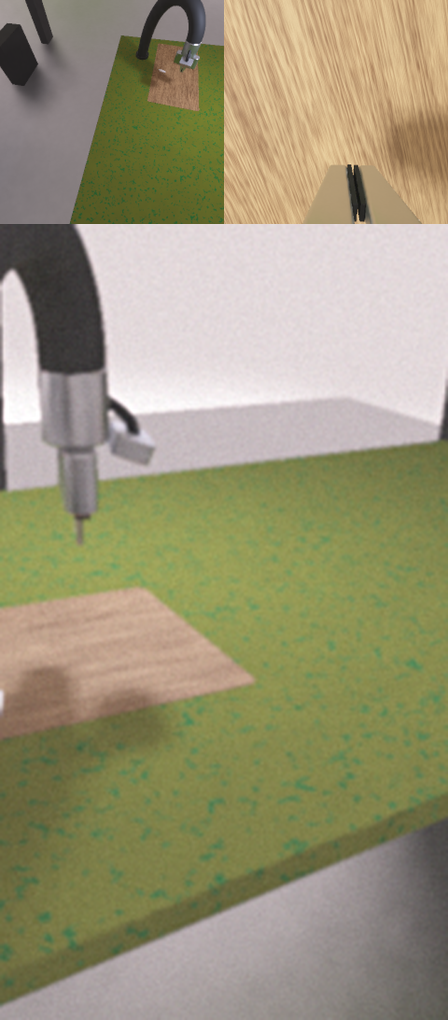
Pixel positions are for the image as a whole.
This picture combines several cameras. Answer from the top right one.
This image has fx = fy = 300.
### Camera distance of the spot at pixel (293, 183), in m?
0.244

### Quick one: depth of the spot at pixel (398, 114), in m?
0.229

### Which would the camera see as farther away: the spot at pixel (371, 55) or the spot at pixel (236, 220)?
spot at pixel (236, 220)

